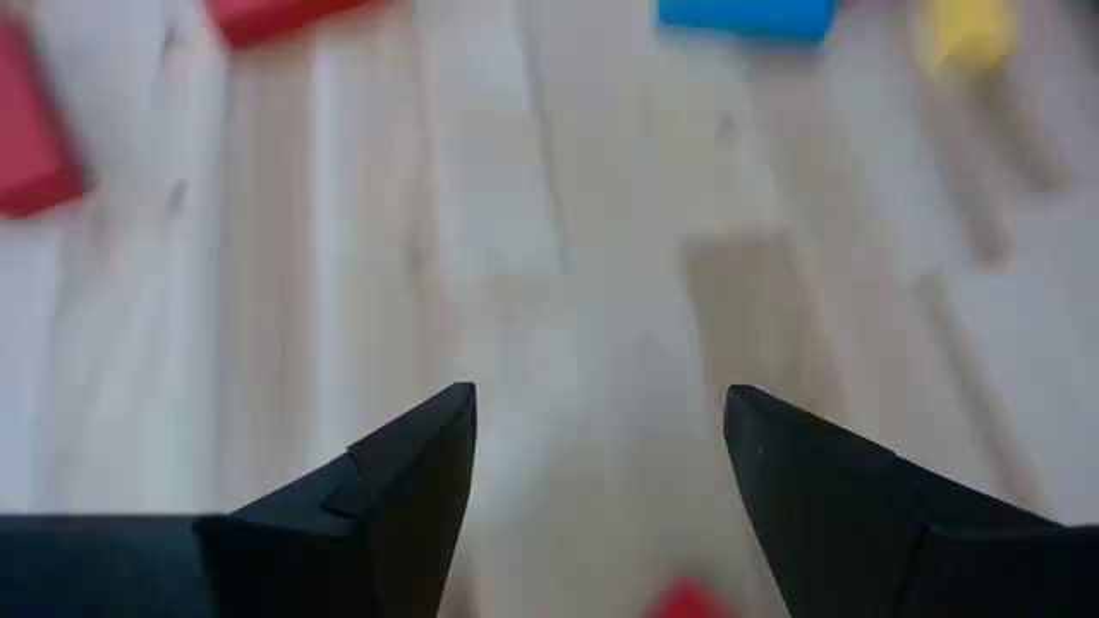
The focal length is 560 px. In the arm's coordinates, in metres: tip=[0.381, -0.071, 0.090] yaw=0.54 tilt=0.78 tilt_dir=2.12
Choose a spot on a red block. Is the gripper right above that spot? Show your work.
Red block: at (40, 169)
Spot straight below the gripper: (588, 472)
Error right in the image ≈ -0.187 m
Error up in the image ≈ 0.096 m
Image right, in the arm's axes = (cos(yaw), sin(yaw)) = (cos(0.54), sin(0.54)) = (0.858, 0.514)
Image up, in the arm's axes = (-sin(yaw), cos(yaw)) = (-0.514, 0.858)
Move = error right × image right + error up × image up = -0.187 × (0.858, 0.514) + 0.096 × (-0.514, 0.858) = (-0.210, -0.014) m
Goal = tip + move = (0.381, -0.071) + (-0.210, -0.014) = (0.171, -0.085) m
Distance to move = √((-0.210)² + (-0.014)²) = 0.210 m
Lined up (within 0.02 m)? 0.210 ≥ 0.02, so no
